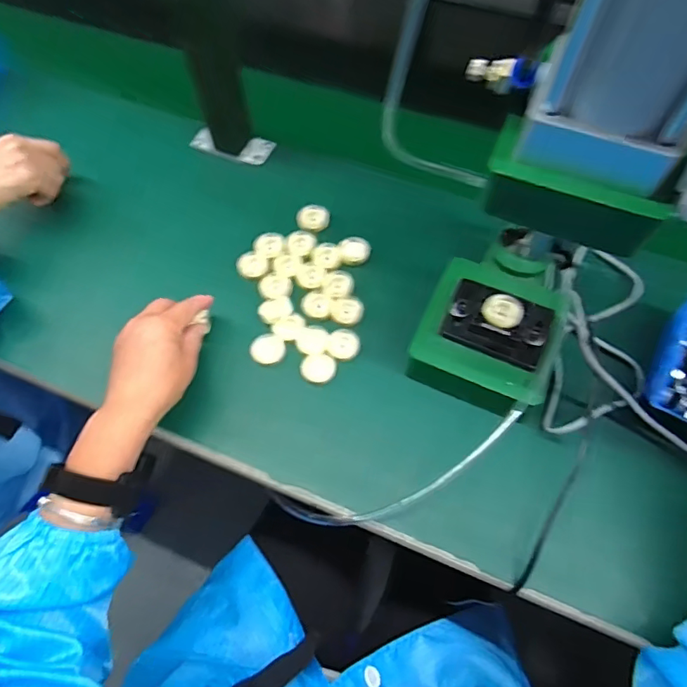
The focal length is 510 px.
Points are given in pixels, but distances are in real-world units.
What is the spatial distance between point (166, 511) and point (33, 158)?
817 millimetres

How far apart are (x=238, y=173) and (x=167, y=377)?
1.131 ft

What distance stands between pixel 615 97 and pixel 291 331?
35.1 cm

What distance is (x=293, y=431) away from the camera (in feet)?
1.747

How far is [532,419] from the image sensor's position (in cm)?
48.6

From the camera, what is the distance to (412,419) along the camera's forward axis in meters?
0.493

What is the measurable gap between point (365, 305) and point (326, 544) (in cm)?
36.2

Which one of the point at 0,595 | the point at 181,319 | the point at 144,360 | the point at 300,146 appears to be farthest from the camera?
the point at 300,146

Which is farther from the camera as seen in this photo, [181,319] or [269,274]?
[269,274]

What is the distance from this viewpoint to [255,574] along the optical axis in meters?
0.589

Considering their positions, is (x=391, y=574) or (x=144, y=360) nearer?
(x=144, y=360)

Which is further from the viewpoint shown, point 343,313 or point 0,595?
point 343,313

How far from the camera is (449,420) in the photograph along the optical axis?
47.7 cm

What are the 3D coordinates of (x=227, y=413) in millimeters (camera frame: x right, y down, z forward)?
(-124, 74, 538)

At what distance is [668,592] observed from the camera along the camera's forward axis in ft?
1.385

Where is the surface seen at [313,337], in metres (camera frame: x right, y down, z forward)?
(-0.031, -0.006, 0.516)

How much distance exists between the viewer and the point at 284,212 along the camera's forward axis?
68.9 centimetres

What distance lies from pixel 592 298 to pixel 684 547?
25.7 centimetres

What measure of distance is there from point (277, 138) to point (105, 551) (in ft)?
1.685

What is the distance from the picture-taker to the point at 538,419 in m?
0.486

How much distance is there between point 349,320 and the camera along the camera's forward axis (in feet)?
1.743

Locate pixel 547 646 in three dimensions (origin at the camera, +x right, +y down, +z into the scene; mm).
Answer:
(420, 623, 1040)

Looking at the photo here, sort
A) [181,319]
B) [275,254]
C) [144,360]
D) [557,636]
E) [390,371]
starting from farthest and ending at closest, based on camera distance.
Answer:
1. [557,636]
2. [275,254]
3. [390,371]
4. [181,319]
5. [144,360]
